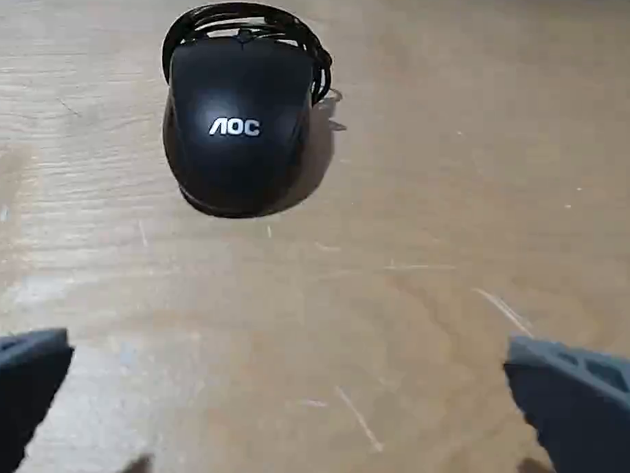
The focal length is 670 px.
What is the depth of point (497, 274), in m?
0.205
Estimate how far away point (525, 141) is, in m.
0.298
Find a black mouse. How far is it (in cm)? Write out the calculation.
Location: (244, 67)
Edges: (165, 109), (311, 109)
Size in the image = 311 - 165 = 146 px
True size ≈ 5.3 cm
Distance = focal length × true size / size in the image = 670 × 5.3 / 146 = 24.3 cm
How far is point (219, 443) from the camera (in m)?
0.144
